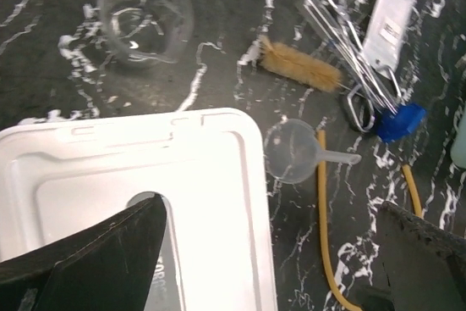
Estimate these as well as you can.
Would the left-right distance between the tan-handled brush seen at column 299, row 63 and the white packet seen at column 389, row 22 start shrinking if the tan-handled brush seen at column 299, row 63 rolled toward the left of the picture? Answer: no
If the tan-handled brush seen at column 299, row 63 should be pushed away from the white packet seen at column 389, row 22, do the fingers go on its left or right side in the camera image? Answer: right
